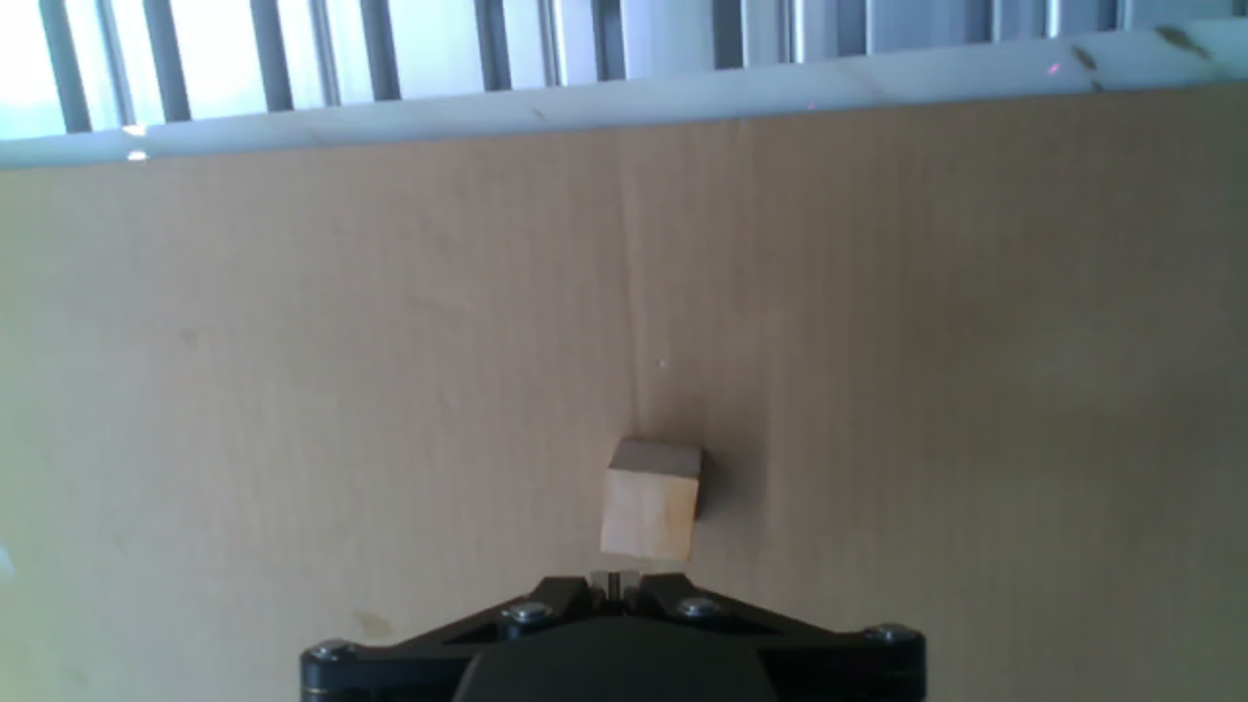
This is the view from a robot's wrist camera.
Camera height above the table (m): 0.294
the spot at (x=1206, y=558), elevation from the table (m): 0.000
